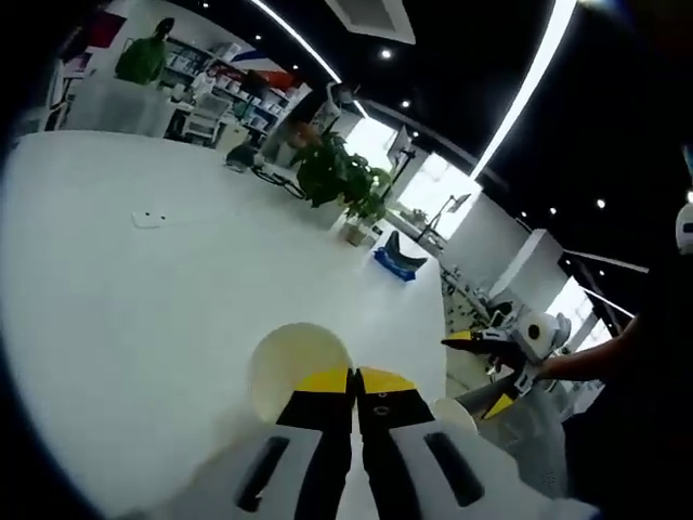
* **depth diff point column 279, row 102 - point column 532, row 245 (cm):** 73
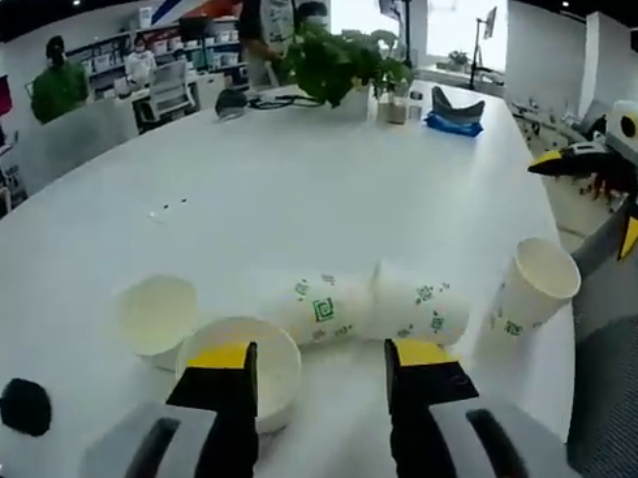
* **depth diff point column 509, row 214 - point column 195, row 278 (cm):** 8
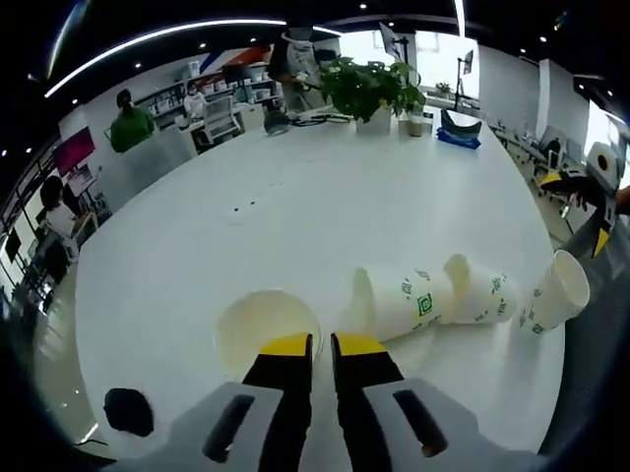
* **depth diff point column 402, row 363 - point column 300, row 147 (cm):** -45
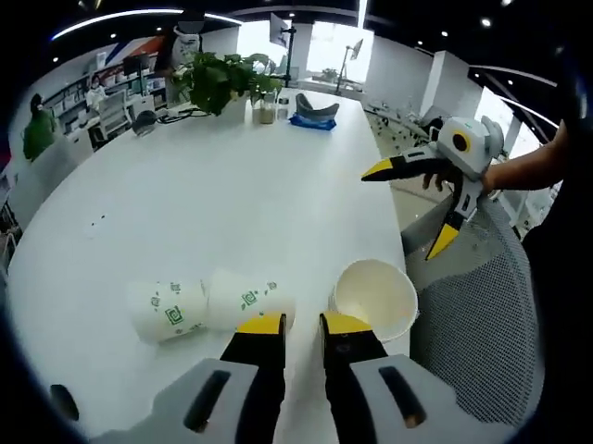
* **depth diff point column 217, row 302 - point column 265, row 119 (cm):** -51
